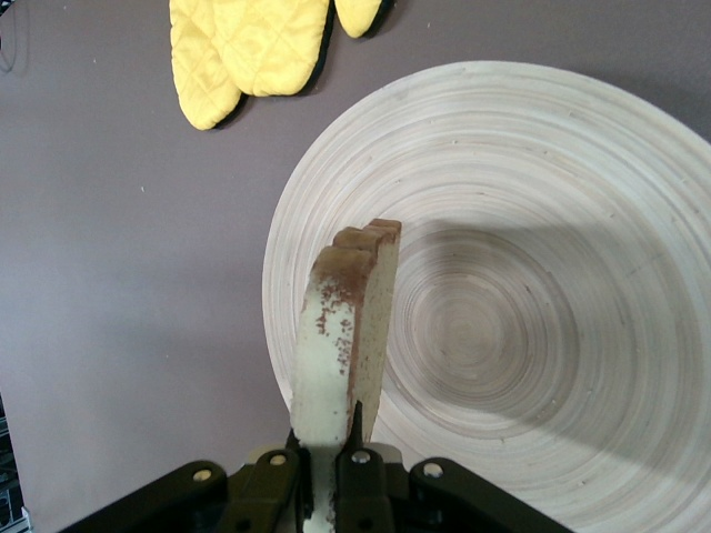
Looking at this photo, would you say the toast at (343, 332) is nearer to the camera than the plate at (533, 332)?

yes

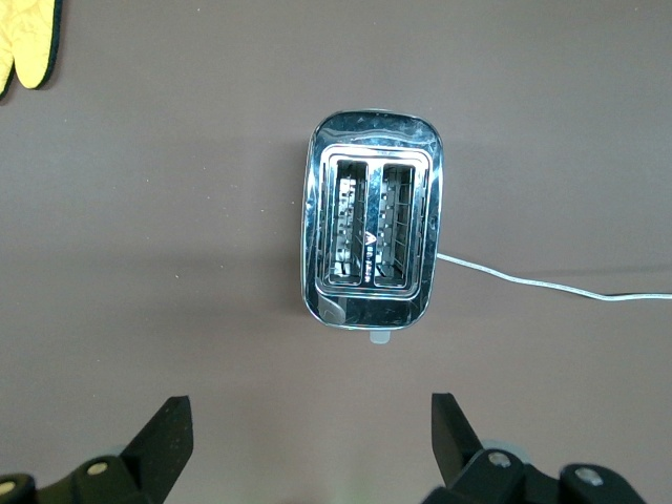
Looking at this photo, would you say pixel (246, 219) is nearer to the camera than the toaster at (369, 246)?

no

